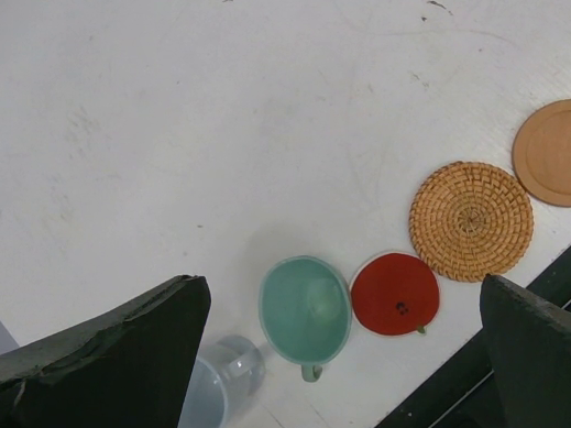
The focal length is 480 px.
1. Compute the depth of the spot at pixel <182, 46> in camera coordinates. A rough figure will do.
roughly 21 inches
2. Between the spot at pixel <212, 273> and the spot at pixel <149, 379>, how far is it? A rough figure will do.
roughly 16 inches
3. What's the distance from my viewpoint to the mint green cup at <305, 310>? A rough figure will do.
roughly 18 inches
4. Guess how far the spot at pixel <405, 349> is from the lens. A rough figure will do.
roughly 17 inches
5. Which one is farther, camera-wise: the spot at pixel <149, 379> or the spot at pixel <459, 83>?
the spot at pixel <459, 83>
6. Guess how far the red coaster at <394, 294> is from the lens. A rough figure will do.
roughly 17 inches
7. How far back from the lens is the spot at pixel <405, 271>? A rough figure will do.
roughly 17 inches
